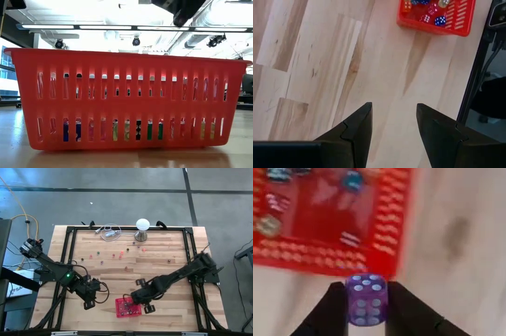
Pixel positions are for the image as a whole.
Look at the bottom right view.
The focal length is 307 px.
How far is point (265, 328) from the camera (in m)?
0.24
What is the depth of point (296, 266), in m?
0.19
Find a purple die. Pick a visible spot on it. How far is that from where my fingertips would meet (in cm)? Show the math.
Where the fingertips would meet: pixel (364, 294), depth ≈ 10.9 cm
Purple die: pixel (367, 301), depth ≈ 9.4 cm
Forward = object depth − fingertip depth = 9.4 − 10.9 = -1.5 cm
Right of the fingertips ≈ 0.0 cm
Down from the fingertips ≈ 0.0 cm
Straight-line distance = √(forward² + right² + down²) = √((-1.5)² + 0.0² + 0.0²) = 1.5 cm
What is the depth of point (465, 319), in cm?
24.0
